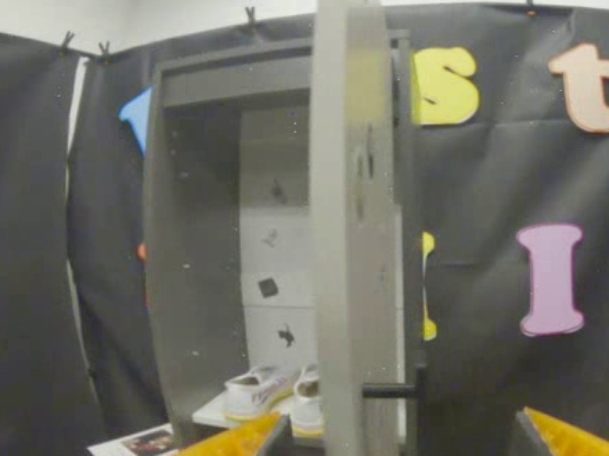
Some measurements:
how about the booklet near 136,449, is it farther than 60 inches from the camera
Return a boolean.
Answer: false
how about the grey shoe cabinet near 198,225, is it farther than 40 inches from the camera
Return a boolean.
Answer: false
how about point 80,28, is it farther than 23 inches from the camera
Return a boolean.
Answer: true
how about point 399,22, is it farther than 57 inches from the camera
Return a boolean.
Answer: false
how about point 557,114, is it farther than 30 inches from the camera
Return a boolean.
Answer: true
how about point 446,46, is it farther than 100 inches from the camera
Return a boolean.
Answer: false
